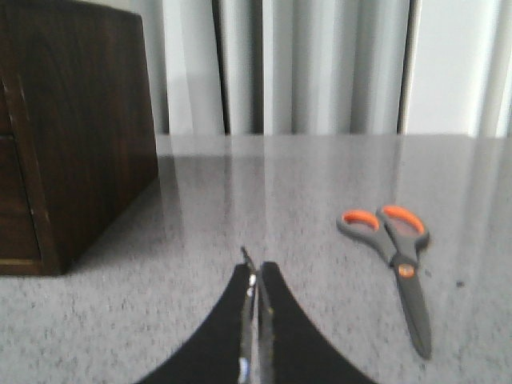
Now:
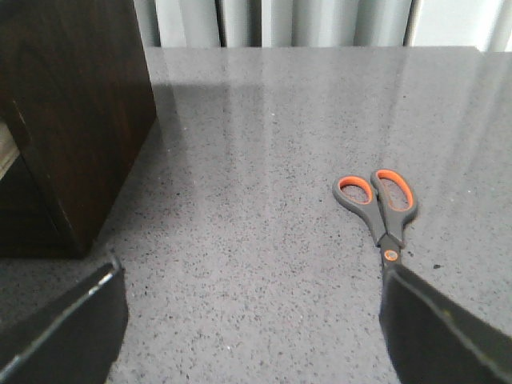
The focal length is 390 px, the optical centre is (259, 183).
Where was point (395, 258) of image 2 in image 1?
[411, 274]
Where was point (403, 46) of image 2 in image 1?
[397, 134]
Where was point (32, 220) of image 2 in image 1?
[10, 220]
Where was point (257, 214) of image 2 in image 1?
[255, 242]
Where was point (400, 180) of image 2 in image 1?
[408, 214]
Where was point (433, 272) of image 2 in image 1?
[457, 288]
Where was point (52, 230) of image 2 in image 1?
[29, 235]
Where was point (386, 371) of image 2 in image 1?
[415, 379]
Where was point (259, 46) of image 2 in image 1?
[261, 134]
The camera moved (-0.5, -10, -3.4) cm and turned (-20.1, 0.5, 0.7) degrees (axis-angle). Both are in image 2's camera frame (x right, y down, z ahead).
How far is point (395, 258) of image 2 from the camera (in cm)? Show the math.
Same point in image 1: (411, 274)
Lens distortion: small
Without the rotation = (411, 274) rotated by (20.1, -0.5, -0.7) degrees = (405, 133)
Disparity in y = 133 - 258 = -125 px
Pixels from centre = 133 - 183 = -50 px
Depth = (focal length · move down - pixels from centre · move ahead) / disparity = (390 · (-10) - (-50) · (-3.4)) / (-125) = (-3900 - 170) / (-125) = -4070 / (-125) = 32.6 cm
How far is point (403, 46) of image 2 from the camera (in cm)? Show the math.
Same point in image 1: (397, 134)
Lens distortion: small
Without the rotation = (397, 134) rotated by (20.1, -0.5, -0.7) degrees = (407, -19)
Disparity in y = -19 - 46 = -65 px
Pixels from centre = -19 - 183 = -202 px
Depth = (focal length · move down - pixels from centre · move ahead) / disparity = (390 · (-10) - (-202) · (-3.4)) / (-65) = (-3900 - 686.8) / (-65) = -4586.8 / (-65) = 70.6 cm
